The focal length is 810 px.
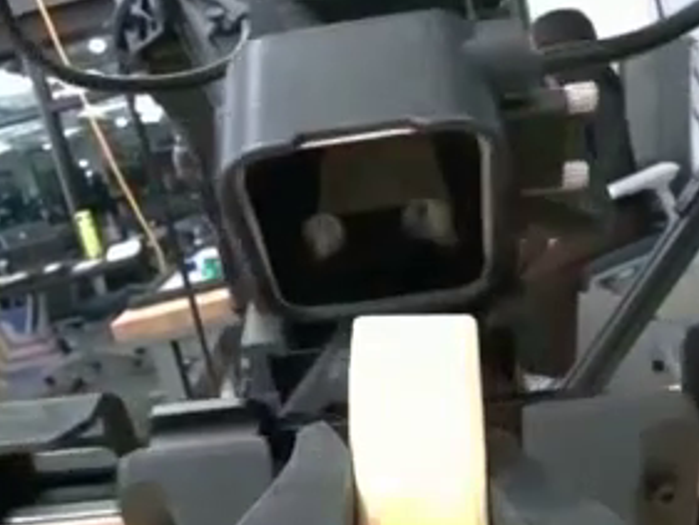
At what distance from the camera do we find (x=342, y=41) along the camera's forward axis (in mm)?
148

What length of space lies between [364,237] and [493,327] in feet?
0.105

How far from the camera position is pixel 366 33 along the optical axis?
149 millimetres

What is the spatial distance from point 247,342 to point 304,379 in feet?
0.047

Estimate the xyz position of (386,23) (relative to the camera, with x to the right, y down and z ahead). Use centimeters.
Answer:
(0.7, -4.3, 15.0)

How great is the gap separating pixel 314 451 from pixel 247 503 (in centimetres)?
5.0

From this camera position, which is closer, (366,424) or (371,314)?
(366,424)

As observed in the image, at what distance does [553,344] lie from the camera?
16.6 cm

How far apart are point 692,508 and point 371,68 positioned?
94 millimetres

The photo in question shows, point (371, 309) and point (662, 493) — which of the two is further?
point (371, 309)

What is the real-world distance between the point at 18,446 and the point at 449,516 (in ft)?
0.320

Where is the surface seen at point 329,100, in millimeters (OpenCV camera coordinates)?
(-3, -27, 138)

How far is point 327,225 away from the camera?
0.149m

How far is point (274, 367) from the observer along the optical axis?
0.163 metres

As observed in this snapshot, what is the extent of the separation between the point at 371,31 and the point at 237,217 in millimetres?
42

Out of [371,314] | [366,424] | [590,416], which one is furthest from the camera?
[371,314]

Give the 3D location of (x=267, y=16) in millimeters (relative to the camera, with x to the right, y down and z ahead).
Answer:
(-20, -58, 197)

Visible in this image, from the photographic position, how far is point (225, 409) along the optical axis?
5.99 inches

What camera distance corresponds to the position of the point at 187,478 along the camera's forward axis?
13.9 centimetres

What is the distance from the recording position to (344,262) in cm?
15.4

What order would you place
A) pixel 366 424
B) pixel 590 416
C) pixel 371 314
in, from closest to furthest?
pixel 366 424 → pixel 590 416 → pixel 371 314

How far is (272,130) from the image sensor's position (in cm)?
13.5

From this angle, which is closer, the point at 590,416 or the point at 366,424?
the point at 366,424
